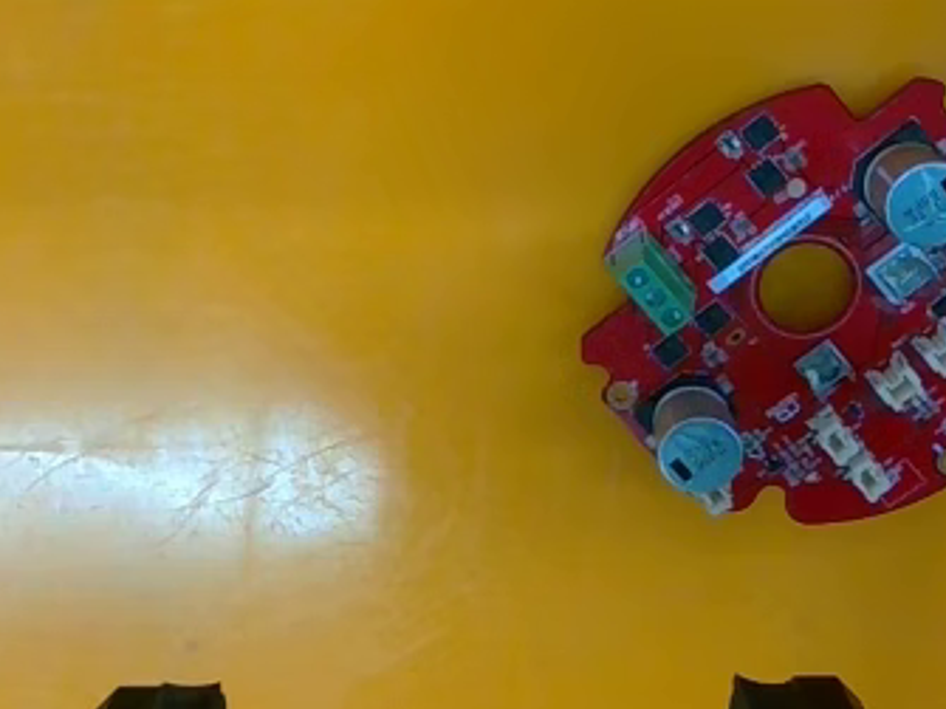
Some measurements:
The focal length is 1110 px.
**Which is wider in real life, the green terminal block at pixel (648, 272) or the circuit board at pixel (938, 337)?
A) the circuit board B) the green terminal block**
A

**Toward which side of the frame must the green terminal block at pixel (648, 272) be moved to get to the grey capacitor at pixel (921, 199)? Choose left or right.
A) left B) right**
B

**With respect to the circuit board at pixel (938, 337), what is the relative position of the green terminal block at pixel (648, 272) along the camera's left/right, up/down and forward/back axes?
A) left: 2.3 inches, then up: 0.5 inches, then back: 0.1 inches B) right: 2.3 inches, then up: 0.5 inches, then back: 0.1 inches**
A

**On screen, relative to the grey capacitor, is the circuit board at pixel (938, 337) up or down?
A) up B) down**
B

